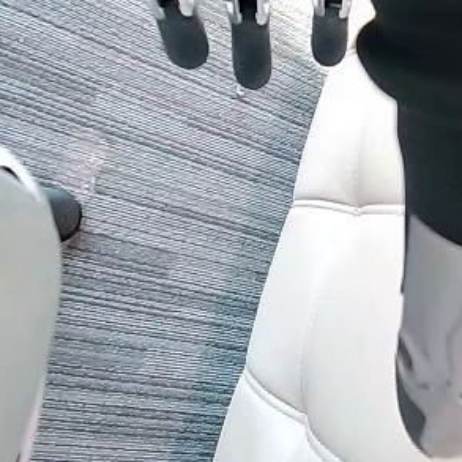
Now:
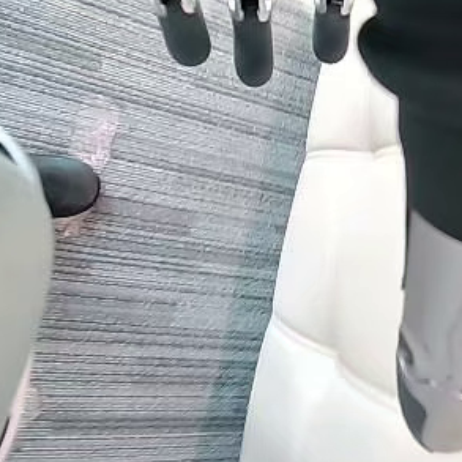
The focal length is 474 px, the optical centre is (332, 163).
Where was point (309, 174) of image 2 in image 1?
[295, 221]
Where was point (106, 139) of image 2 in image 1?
[92, 173]
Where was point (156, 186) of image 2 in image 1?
[138, 224]
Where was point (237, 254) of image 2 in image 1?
[214, 300]
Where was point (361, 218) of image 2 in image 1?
[343, 274]
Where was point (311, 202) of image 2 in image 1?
[294, 251]
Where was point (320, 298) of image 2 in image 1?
[296, 354]
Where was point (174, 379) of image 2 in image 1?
[136, 429]
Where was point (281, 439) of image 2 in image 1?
out of view
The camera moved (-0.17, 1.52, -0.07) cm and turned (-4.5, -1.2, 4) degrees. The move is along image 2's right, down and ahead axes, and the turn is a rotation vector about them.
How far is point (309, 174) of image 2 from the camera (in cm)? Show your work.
Same point in image 1: (295, 221)
Lens distortion: small
Corrected for the turn = (295, 221) rotated by (4.5, 1.2, -4) degrees = (308, 186)
Parallax in y = 186 - 174 = 12 px
Pixels from centre = 186 - 163 = 23 px
Depth = (focal length · move down - pixels from centre · move ahead) / parallax = (474 · 1.52 - 23 · (-0.07)) / 12 = (720.48 - (-1.61)) / 12 = 722.09 / 12 = 60.2 cm
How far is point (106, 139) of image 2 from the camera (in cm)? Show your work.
Same point in image 1: (92, 173)
Lens distortion: small
Corrected for the turn = (92, 173) rotated by (4.5, 1.2, -4) degrees = (104, 152)
Parallax in y = 152 - 139 = 13 px
Pixels from centre = 152 - 163 = -11 px
Depth = (focal length · move down - pixels from centre · move ahead) / parallax = (474 · 1.52 - (-11) · (-0.07)) / 13 = (720.48 - 0.77) / 13 = 719.71 / 13 = 55.4 cm
